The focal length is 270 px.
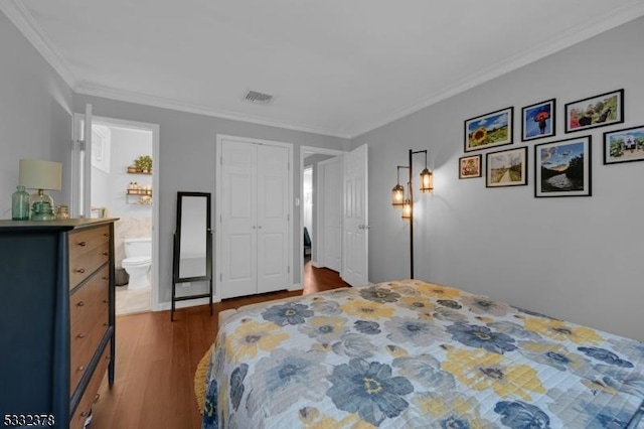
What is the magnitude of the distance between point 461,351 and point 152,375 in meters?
2.13

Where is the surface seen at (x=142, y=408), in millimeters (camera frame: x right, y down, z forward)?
(-1106, 1193, 1663)

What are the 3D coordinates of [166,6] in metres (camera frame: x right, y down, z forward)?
(-1.03, -1.38, 1.79)

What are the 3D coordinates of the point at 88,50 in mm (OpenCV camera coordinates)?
(-1965, -1373, 2268)

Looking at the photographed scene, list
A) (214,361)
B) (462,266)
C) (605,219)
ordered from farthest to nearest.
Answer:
(462,266) → (605,219) → (214,361)

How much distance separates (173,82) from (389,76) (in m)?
2.21

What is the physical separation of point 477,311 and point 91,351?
209 cm

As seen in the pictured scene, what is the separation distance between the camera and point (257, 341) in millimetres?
1136

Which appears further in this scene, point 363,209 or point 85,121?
point 363,209

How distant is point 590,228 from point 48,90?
14.4 ft

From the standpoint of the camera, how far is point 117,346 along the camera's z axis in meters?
2.41

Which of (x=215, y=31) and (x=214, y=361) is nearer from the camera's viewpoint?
(x=214, y=361)

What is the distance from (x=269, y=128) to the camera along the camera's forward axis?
389 cm

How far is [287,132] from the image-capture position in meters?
4.03

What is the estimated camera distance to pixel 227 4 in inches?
69.5

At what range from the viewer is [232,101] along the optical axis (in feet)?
10.6

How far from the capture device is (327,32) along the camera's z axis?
2.04 m

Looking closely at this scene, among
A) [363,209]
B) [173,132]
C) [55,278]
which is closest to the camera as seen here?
[55,278]

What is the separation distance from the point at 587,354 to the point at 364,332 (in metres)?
0.86

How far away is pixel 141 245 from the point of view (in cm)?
425

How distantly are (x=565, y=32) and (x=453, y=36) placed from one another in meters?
0.80

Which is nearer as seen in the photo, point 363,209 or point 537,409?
point 537,409

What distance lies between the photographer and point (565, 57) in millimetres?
2094
